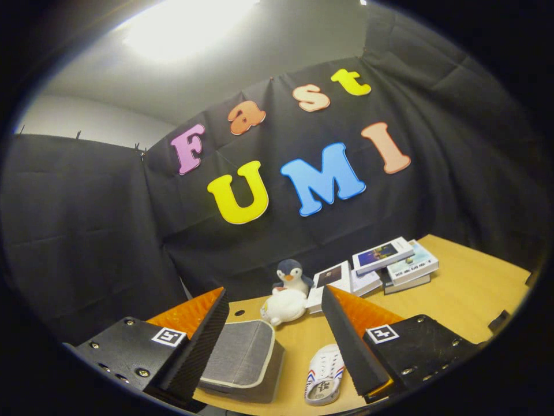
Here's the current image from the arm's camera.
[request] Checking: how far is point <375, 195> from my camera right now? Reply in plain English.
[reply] I'd estimate 87.8 cm.
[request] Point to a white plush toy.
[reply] <284, 305>
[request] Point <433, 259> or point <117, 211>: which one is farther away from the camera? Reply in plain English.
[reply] I'd go with point <117, 211>.
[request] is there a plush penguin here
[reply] yes
